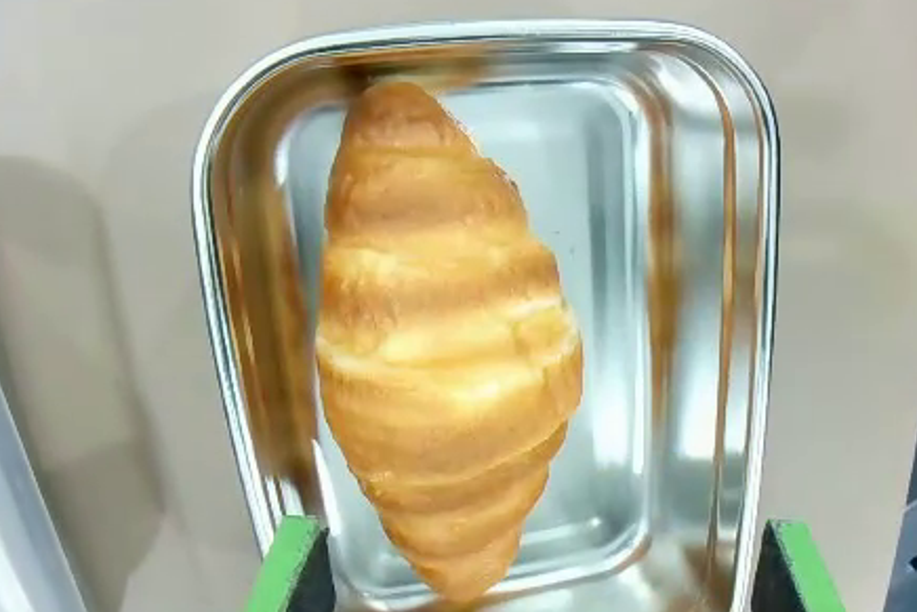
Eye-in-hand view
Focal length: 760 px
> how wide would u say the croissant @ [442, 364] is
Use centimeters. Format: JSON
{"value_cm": 6.5}
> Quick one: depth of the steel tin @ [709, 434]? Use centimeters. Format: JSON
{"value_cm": 20.7}
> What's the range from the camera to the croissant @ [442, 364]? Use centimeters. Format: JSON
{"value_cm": 17.1}
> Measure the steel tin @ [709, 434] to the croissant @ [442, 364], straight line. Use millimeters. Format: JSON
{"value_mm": 80}
